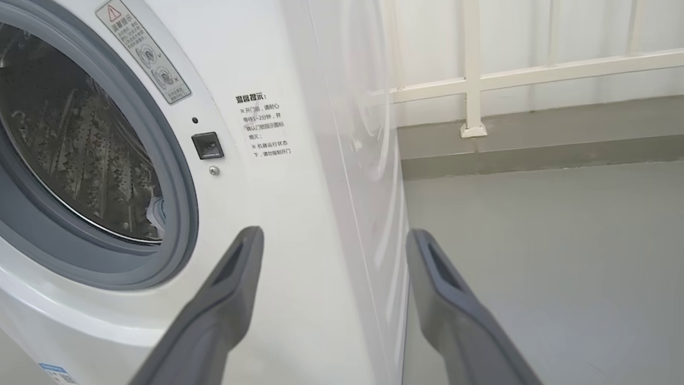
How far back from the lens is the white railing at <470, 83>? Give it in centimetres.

Approx. 96.3 centimetres.

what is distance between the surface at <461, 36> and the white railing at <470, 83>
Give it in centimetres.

Approx. 12.5 centimetres.

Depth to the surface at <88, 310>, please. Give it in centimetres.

Approx. 45.9 centimetres.

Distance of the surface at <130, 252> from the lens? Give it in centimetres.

Approx. 45.0 centimetres.

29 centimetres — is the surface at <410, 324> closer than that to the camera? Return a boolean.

False

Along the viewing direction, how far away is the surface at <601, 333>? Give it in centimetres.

Approx. 57.8 centimetres.

